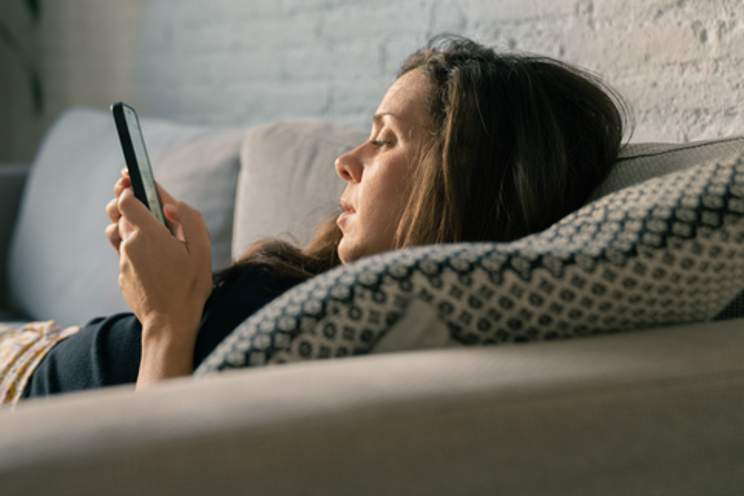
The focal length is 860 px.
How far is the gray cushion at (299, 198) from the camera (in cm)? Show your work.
Endpoints: (300, 118), (300, 247)
True size ≈ 21.4 cm
Size in the image = 247 − 118 = 129 px
Distance = focal length × true size / size in the image = 860 × 21.4 / 129 = 142.7 cm
